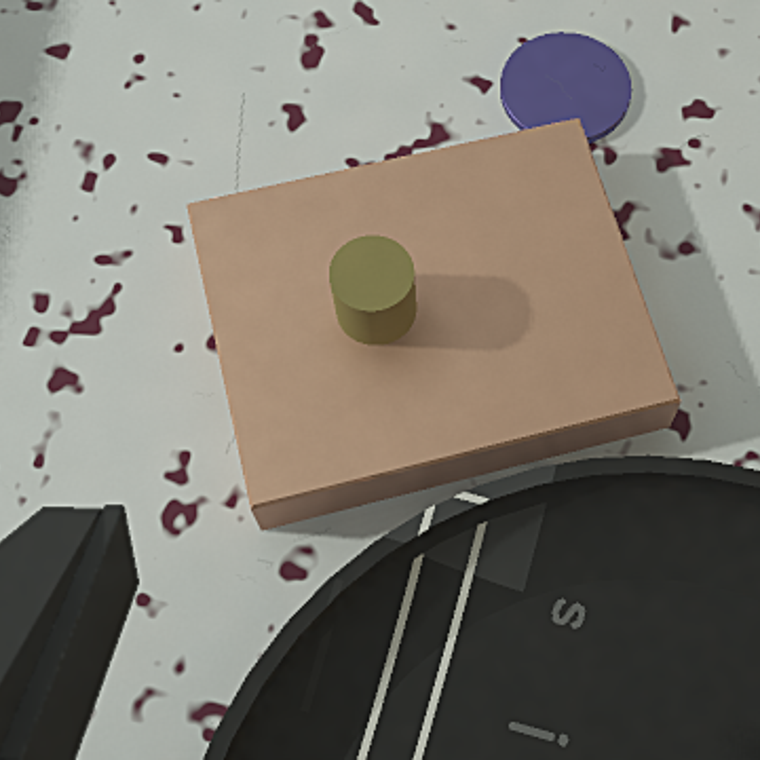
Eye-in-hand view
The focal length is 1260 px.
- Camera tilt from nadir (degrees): 23 deg
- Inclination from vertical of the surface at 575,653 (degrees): 90 deg
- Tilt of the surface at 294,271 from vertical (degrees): 90 deg
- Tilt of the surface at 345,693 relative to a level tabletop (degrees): 22 deg
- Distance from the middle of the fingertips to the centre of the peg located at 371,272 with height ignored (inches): 2.2 inches
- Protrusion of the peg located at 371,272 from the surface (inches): 0.5 inches
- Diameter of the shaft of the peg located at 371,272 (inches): 0.5 inches
